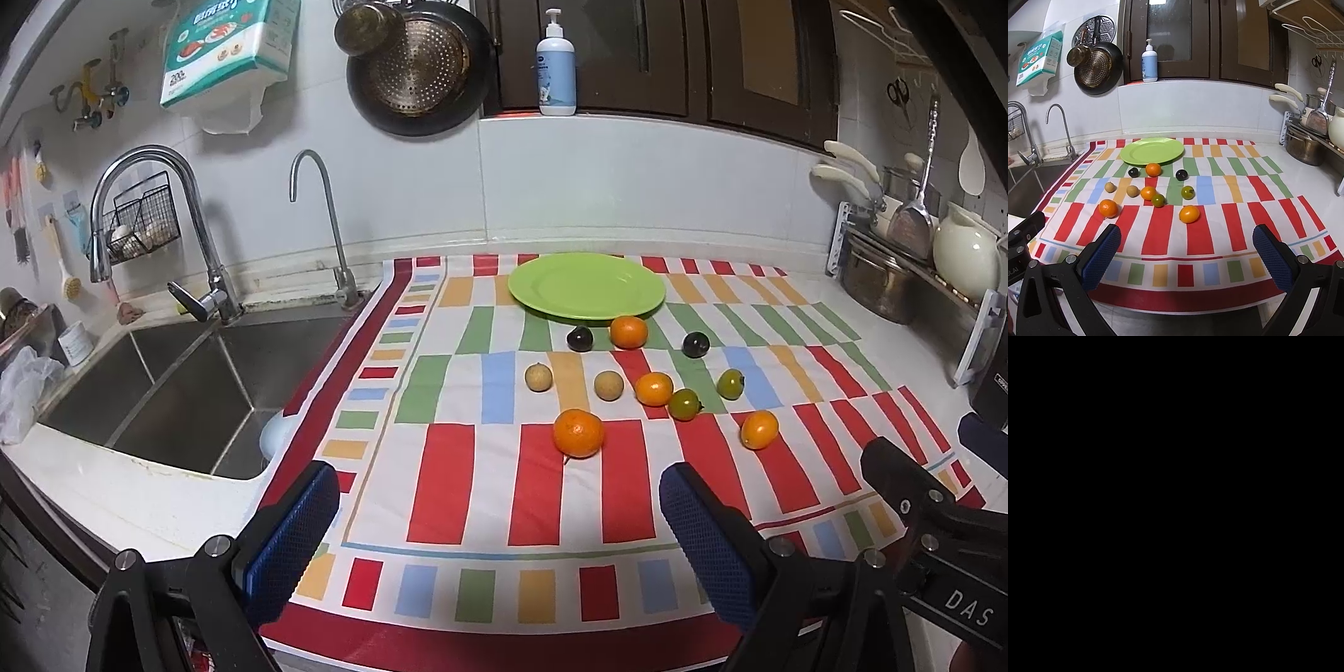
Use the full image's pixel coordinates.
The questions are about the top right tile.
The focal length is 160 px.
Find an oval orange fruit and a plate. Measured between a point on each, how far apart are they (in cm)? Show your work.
Oval orange fruit: at (1189, 214), depth ~ 28.1 cm
Plate: at (1151, 154), depth ~ 52.5 cm
Gap across the image ~ 18.9 cm
Depth gap = 52.5 - 28.1 = 24.4 cm
Straight-line distance = sqrt(gap across the image**2 + depth gap**2) = sqrt(18.9**2 + 24.4**2) = 30.9 cm
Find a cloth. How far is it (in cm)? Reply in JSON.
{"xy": [1205, 240], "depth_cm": 25.6}
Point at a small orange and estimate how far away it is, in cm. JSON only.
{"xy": [1148, 193], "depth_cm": 32.9}
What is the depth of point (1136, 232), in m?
0.267
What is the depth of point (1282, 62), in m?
0.506
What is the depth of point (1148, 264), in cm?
21.4
